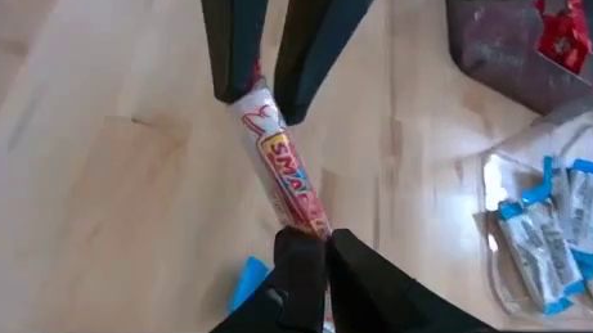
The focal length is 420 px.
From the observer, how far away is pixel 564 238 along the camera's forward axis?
1.131 feet

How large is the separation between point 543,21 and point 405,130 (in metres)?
0.21

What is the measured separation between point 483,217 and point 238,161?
20.9cm

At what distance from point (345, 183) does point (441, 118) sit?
0.13 metres

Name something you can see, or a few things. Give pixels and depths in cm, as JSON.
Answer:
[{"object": "candy stick", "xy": [287, 180], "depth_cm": 10.4}]

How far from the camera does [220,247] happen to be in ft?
0.73

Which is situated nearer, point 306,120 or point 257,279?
point 257,279

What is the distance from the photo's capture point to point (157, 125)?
0.762 ft

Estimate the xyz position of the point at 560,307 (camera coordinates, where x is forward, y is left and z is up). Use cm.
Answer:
(32.1, -20.6, -11.0)

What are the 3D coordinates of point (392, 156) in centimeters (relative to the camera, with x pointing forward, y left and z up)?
(31.3, -7.2, 0.7)

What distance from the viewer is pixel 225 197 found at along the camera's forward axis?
236 mm

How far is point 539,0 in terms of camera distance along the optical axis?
0.45 metres

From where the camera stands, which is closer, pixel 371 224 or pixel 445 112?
pixel 371 224

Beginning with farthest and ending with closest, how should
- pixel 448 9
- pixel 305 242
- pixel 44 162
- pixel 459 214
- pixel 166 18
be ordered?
pixel 448 9 → pixel 459 214 → pixel 166 18 → pixel 44 162 → pixel 305 242

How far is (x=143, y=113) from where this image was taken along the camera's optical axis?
230 millimetres

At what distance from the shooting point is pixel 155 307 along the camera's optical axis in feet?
0.65

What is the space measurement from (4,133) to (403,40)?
0.31 metres

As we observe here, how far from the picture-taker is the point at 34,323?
17.2 cm
